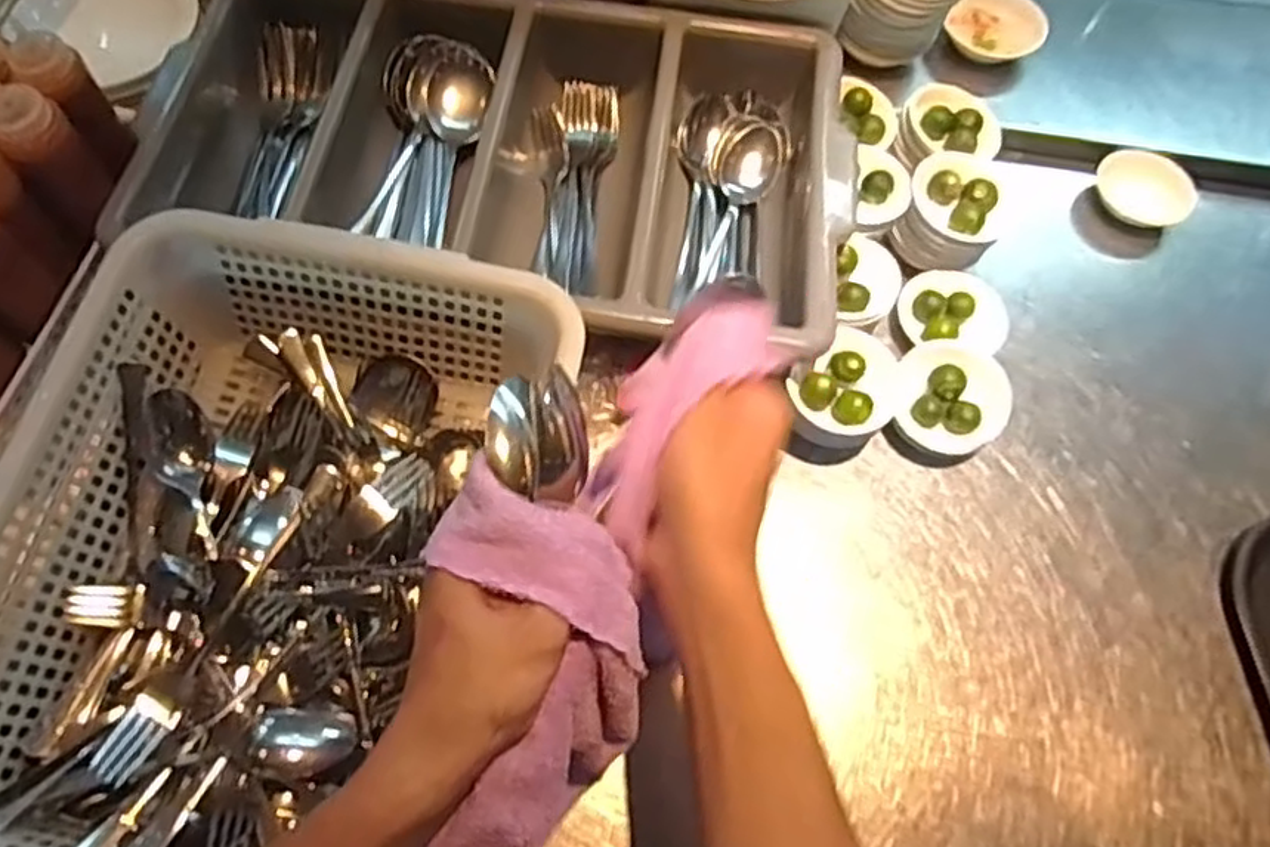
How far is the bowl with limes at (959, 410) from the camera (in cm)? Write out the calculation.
Endpoints: (947, 341), (947, 466)
True size ≈ 8.7 cm
Size in pixels = 466 - 341 = 125 px
Focal length ≈ 890 px
Distance from the camera = focal length × true size / size in pixels = 890 × 8.7 / 125 = 61.9 cm
